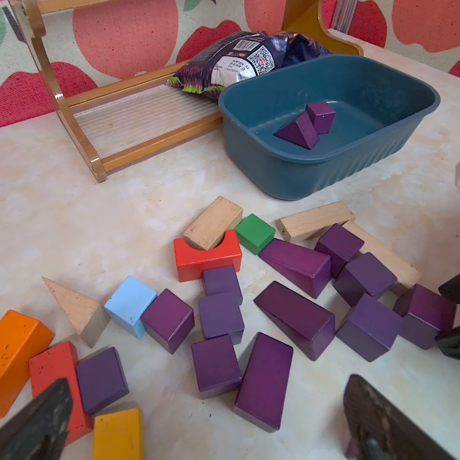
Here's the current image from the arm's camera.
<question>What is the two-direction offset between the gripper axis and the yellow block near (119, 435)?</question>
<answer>5.3 centimetres to the left, 9.3 centimetres down</answer>
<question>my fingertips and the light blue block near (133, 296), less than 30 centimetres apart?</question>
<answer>Yep</answer>
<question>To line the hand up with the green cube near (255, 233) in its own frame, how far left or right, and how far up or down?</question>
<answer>5.0 centimetres to the right, 2.9 centimetres down</answer>
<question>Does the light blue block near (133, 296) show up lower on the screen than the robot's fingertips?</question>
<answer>Nope</answer>
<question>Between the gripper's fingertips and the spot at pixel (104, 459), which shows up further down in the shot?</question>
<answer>The spot at pixel (104, 459)</answer>
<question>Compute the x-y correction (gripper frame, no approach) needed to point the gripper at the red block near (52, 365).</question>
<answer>10.9 centimetres to the left, 7.8 centimetres down</answer>
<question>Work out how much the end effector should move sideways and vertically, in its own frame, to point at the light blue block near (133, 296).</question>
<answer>5.5 centimetres to the left, 4.7 centimetres down</answer>
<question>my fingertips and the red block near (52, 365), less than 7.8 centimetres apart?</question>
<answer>Nope</answer>
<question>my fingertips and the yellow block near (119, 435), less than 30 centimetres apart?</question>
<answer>Yep</answer>
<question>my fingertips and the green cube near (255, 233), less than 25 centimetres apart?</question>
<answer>Yep</answer>
